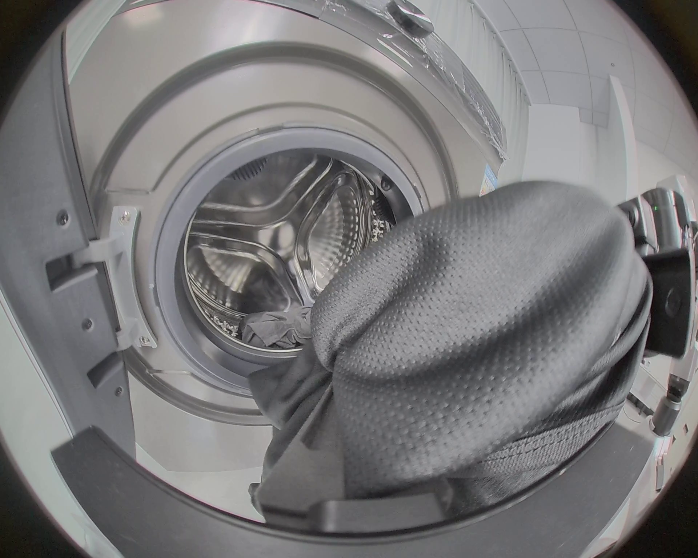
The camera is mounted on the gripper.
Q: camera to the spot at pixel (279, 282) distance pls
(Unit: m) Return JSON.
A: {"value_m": 0.473}
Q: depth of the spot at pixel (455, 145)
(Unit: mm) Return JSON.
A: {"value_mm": 193}
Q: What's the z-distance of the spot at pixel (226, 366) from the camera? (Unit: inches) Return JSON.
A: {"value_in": 7.3}
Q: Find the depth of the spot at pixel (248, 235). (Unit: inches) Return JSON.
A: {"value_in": 15.3}
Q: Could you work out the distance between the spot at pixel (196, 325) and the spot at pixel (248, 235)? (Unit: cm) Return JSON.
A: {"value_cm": 26.2}
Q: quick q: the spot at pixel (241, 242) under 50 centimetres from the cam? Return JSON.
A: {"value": true}
